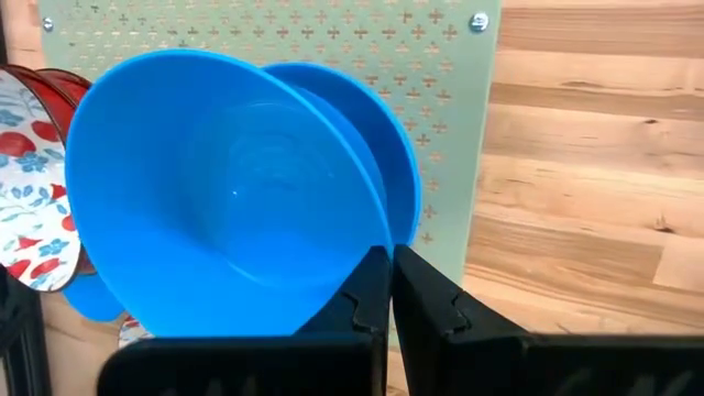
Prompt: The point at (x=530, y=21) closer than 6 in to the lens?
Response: No.

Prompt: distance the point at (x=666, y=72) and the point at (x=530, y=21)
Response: 4.2 in.

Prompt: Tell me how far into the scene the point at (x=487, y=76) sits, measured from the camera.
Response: 7.1 in.

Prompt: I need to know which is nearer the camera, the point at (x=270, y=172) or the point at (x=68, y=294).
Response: The point at (x=270, y=172).

